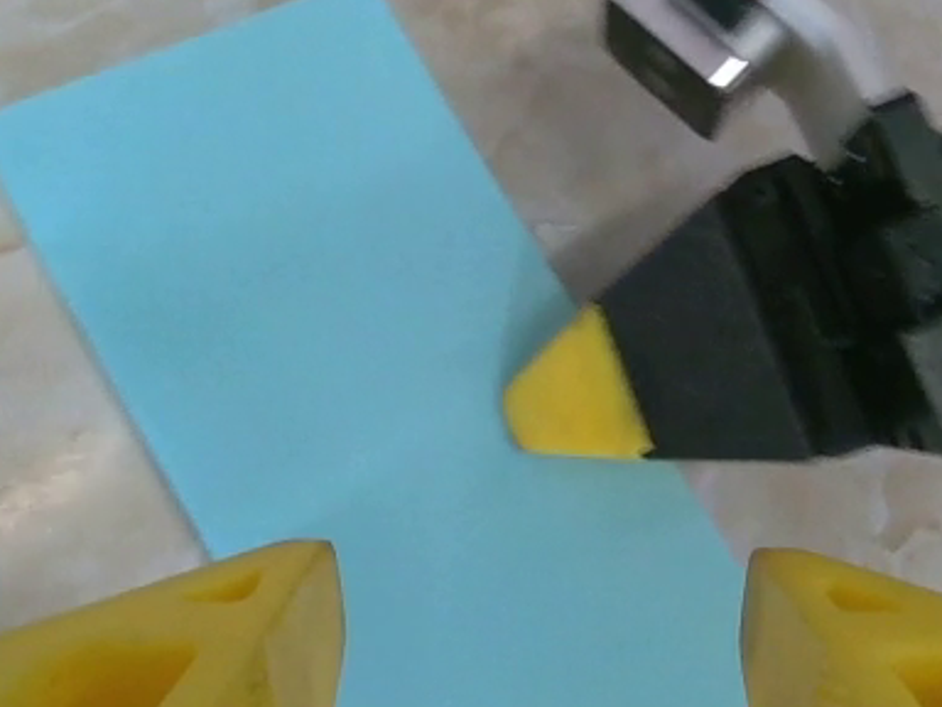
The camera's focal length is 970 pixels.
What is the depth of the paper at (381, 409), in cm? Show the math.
Physical size ≈ 11.3 cm
Opposite edges: (194, 520), (568, 300)
Apparent size = √((568 - 194)² + (520 - 300)²) = 434 px
Distance from the camera = focal length × physical size / apparent size = 970 × 11.3 / 434 = 25.3 cm
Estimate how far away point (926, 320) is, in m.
0.18
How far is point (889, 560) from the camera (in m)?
0.32
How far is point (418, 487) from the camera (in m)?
0.23
